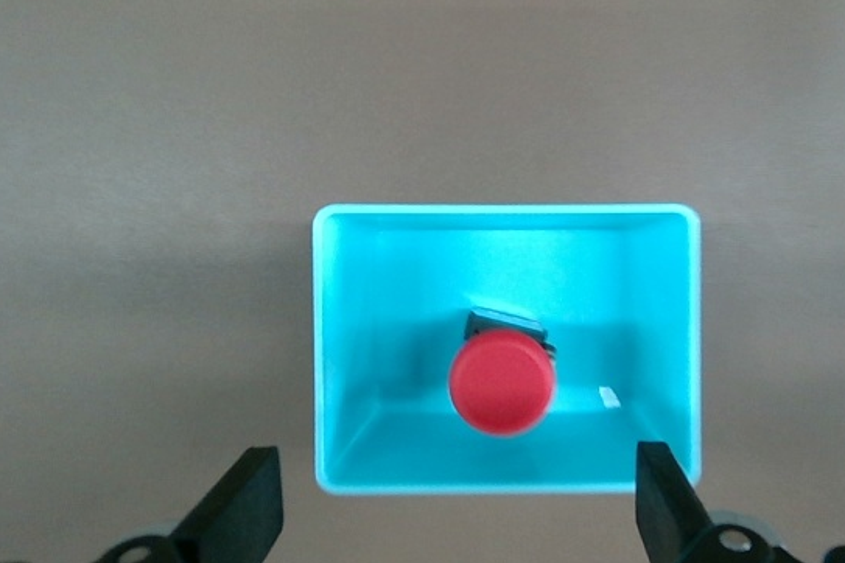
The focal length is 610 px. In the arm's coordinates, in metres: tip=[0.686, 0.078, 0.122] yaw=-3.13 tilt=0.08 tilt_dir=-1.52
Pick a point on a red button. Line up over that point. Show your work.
Red button: at (504, 383)
Spot straight below the gripper: (471, 402)
Offset right in the picture ≈ 0.012 m
Offset up in the picture ≈ 0.007 m
Picture right, in the arm's axes = (cos(yaw), sin(yaw)) = (cos(-3.13), sin(-3.13)) = (-1.000, -0.012)
Picture up, in the arm's axes = (-sin(yaw), cos(yaw)) = (0.012, -1.000)
Move = offset right × picture right + offset up × picture up = 0.012 × (-1.000, -0.012) + 0.007 × (0.012, -1.000) = (-0.012, -0.007) m
New position = tip + move = (0.686, 0.078) + (-0.012, -0.007) = (0.674, 0.071) m
Distance to move = √((-0.012)² + (-0.007)²) = 0.014 m
Already lined up (within 0.02 m)? 0.014 < 0.02, so yes
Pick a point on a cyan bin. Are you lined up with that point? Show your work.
Cyan bin: at (504, 218)
Spot straight below the gripper: (471, 402)
Offset right in the picture ≈ 0.013 m
Offset up in the picture ≈ 0.066 m
Picture right, in the arm's axes = (cos(yaw), sin(yaw)) = (cos(-3.13), sin(-3.13)) = (-1.000, -0.012)
Picture up, in the arm's axes = (-sin(yaw), cos(yaw)) = (0.012, -1.000)
Move = offset right × picture right + offset up × picture up = 0.013 × (-1.000, -0.012) + 0.066 × (0.012, -1.000) = (-0.012, -0.066) m
New position = tip + move = (0.686, 0.078) + (-0.012, -0.066) = (0.674, 0.012) m
Distance to move = √((-0.012)² + (-0.066)²) = 0.067 m
Lined up (within 0.02 m)? 0.067 ≥ 0.02, so no
